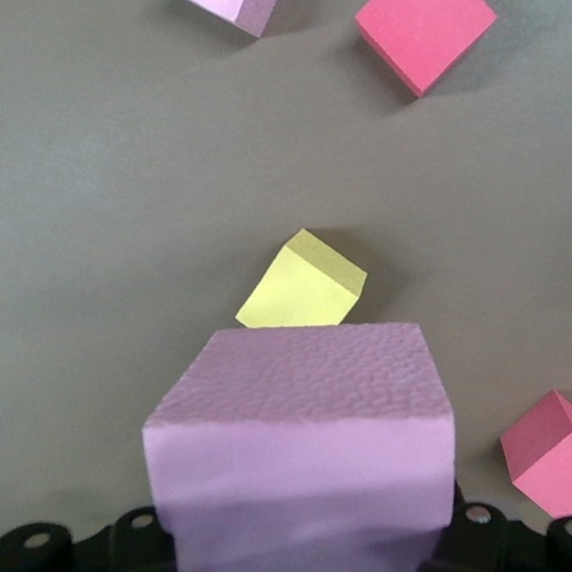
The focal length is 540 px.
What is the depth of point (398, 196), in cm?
39.4
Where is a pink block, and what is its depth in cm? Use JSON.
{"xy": [565, 462], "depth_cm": 36.9}
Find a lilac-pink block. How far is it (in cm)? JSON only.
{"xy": [298, 434], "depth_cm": 9.9}
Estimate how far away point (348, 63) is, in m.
0.38
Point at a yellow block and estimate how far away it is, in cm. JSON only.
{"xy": [311, 286], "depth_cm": 35.5}
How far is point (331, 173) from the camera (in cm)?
39.5
